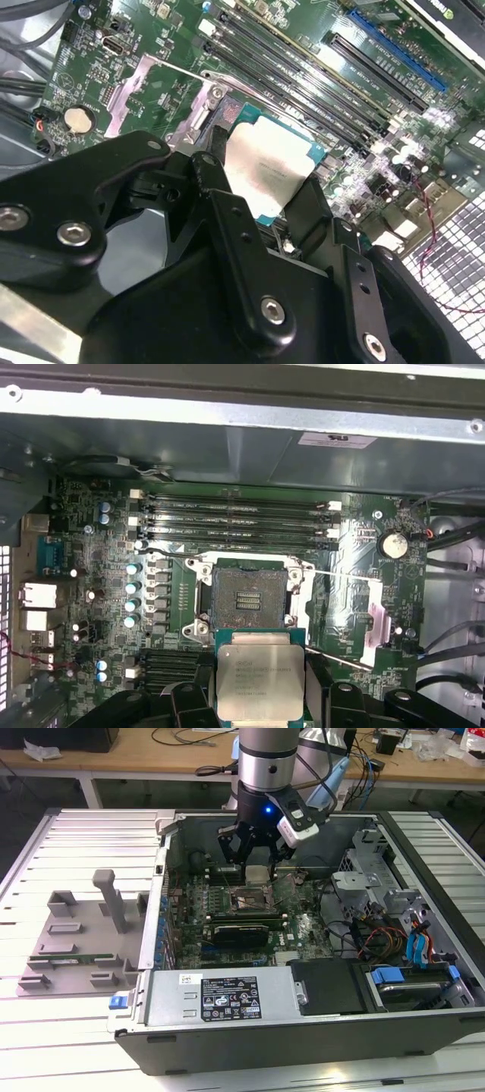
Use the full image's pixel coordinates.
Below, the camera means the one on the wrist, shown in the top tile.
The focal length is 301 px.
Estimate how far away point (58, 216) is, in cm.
6.2
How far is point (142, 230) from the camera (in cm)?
23.8
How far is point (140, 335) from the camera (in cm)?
5.3
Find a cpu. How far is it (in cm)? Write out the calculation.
Location: (265, 174)
Endpoints: (226, 142), (298, 189)
Size in the image = √((298 - 226)² + (189 - 142)²) = 86 px
Physical size ≈ 4.2 cm
Depth = focal length · physical size / size in the image = 301 · 4.2 / 86 = 14.7 cm
